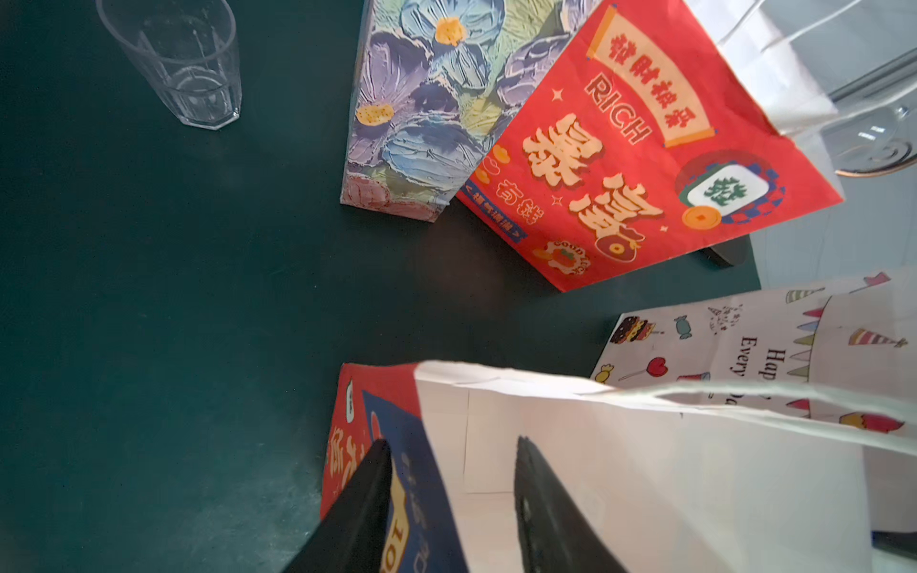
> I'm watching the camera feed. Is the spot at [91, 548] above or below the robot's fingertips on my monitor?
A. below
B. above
A.
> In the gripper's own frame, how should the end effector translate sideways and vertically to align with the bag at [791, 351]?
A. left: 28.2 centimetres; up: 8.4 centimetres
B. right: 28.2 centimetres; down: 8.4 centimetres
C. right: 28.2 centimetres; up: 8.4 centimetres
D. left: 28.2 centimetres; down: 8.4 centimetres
B.
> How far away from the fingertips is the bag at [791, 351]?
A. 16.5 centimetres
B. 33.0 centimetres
B.
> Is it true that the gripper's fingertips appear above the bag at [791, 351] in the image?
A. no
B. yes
A.
